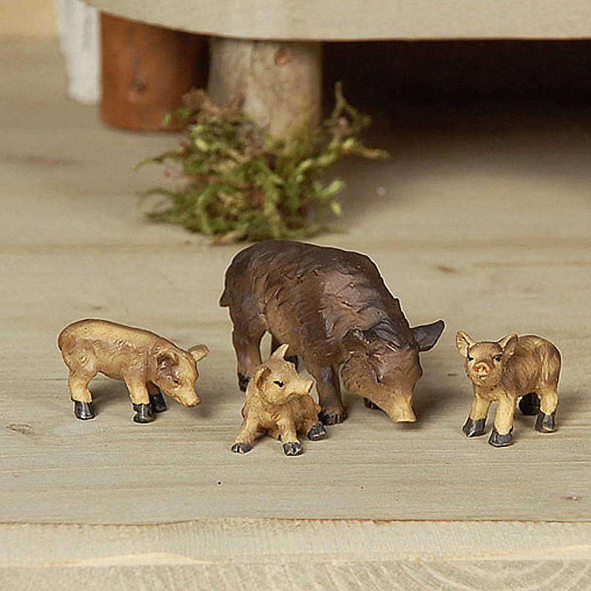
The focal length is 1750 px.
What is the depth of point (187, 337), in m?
0.510
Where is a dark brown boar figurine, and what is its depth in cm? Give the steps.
Location: (328, 323)
Edges: (233, 263), (414, 380)
Size in the image = sqrt((414 - 233)**2 + (380 - 263)**2) = 216 px
True size ~ 5.6 cm
Distance = focal length * true size / size in the image = 1750 * 5.6 / 216 = 45.4 cm
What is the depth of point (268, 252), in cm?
46.8
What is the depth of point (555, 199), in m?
0.633
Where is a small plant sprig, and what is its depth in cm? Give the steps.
Location: (255, 171)
Edges: (142, 196), (385, 154)
Size in the image = sqrt((385 - 142)**2 + (196 - 154)**2) = 247 px
True size ~ 8.3 cm
Distance = focal length * true size / size in the image = 1750 * 8.3 / 247 = 58.8 cm
